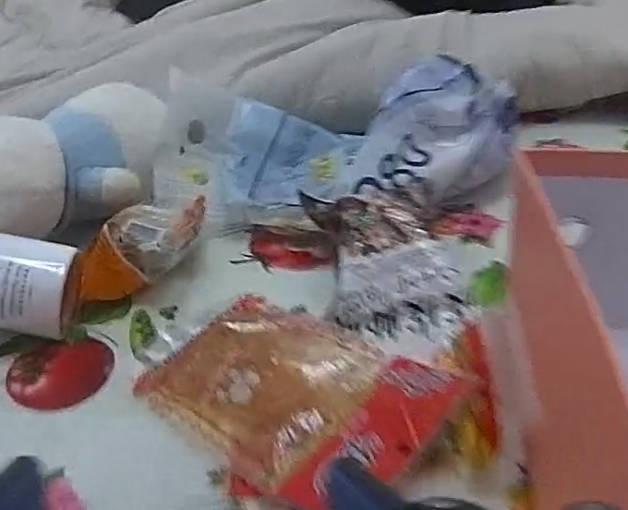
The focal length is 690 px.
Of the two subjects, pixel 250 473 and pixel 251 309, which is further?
pixel 251 309

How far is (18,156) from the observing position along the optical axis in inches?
17.13

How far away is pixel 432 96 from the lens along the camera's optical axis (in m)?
0.50

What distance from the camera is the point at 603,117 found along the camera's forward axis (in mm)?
672

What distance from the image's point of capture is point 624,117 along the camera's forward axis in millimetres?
675

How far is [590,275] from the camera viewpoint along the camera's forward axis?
0.38 meters

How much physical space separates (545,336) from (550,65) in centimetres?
43.8

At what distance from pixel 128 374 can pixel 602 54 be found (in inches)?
21.86

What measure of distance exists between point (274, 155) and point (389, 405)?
0.913 feet

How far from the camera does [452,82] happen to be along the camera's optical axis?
507 mm

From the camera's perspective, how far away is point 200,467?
0.32 metres

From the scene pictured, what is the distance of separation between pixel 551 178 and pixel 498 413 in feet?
0.42

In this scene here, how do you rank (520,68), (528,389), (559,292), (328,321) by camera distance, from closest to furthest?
(559,292) < (528,389) < (328,321) < (520,68)

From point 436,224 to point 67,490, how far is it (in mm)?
321

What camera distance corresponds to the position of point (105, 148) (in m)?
0.48

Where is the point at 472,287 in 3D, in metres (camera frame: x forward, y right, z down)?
(0.443, 0.104, 0.020)

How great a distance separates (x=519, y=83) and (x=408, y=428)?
0.43 m

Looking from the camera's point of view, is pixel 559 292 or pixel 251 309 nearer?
pixel 559 292

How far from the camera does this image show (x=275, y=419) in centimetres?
33.7

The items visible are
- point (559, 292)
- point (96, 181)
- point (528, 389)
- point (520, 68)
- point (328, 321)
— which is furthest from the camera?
point (520, 68)

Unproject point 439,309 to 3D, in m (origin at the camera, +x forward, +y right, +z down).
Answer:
(0.387, 0.072, 0.030)

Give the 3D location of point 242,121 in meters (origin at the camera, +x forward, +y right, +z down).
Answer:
(0.556, -0.057, -0.110)

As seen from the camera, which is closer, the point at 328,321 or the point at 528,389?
the point at 528,389
